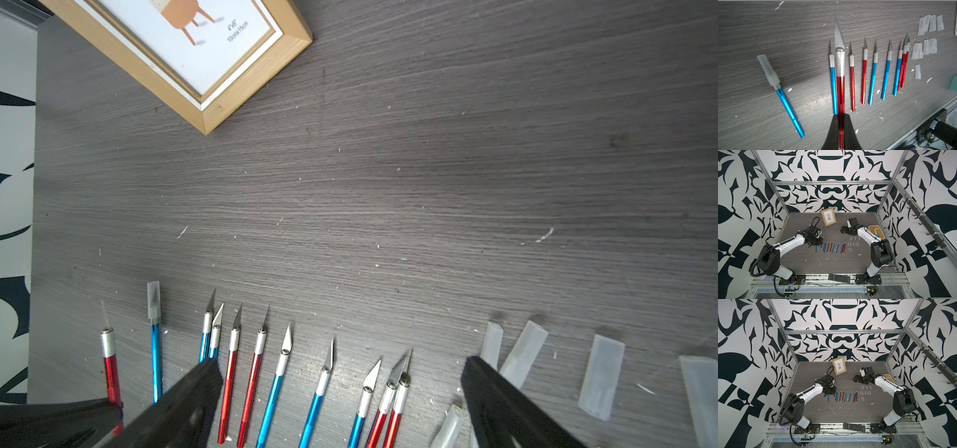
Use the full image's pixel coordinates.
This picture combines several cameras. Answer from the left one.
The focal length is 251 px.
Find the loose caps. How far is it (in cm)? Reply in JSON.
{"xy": [600, 376], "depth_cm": 14.2}
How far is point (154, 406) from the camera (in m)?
0.063
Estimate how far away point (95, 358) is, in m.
0.375
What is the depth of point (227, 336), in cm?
26.9
